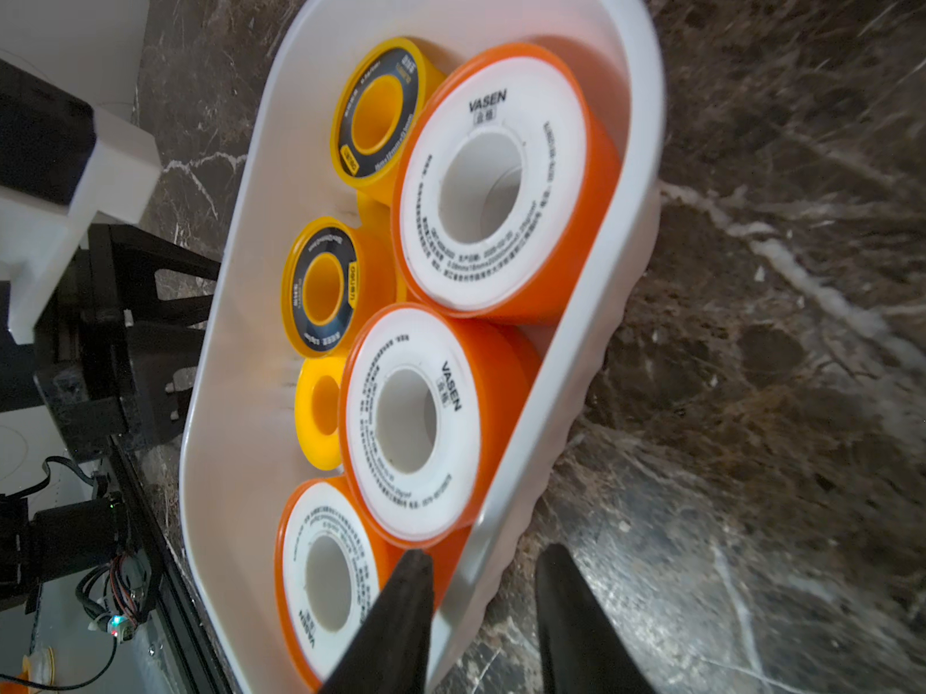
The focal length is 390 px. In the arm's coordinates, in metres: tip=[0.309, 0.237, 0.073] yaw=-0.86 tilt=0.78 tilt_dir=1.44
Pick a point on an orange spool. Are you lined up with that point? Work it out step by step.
Orange spool: at (436, 377)
Where the gripper would land if it went straight down: (485, 566)
Offset right in the image ≈ -0.022 m
Offset up in the image ≈ 0.043 m
Image right, in the arm's axes = (cos(yaw), sin(yaw)) = (cos(-0.86), sin(-0.86)) = (0.652, -0.758)
Image up, in the arm's axes = (-sin(yaw), cos(yaw)) = (0.758, 0.652)
Move = offset right × image right + offset up × image up = -0.022 × (0.652, -0.758) + 0.043 × (0.758, 0.652) = (0.018, 0.045) m
New position = tip + move = (0.309, 0.237) + (0.018, 0.045) = (0.327, 0.282) m
Length of the move = √(0.018² + 0.045²) = 0.048 m
Lined up (within 0.02 m)? 0.048 ≥ 0.02, so no
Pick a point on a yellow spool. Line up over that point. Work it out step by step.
Yellow spool: at (320, 372)
Where the gripper would land if it went straight down: (485, 566)
Offset right in the image ≈ -0.122 m
Offset up in the image ≈ 0.045 m
Image right, in the arm's axes = (cos(yaw), sin(yaw)) = (cos(-0.86), sin(-0.86)) = (0.652, -0.758)
Image up, in the arm's axes = (-sin(yaw), cos(yaw)) = (0.758, 0.652)
Move = offset right × image right + offset up × image up = -0.122 × (0.652, -0.758) + 0.045 × (0.758, 0.652) = (-0.045, 0.122) m
New position = tip + move = (0.309, 0.237) + (-0.045, 0.122) = (0.264, 0.359) m
Length of the move = √((-0.045)² + 0.122²) = 0.130 m
Lined up to begin with (within 0.02 m)? 0.130 ≥ 0.02, so no
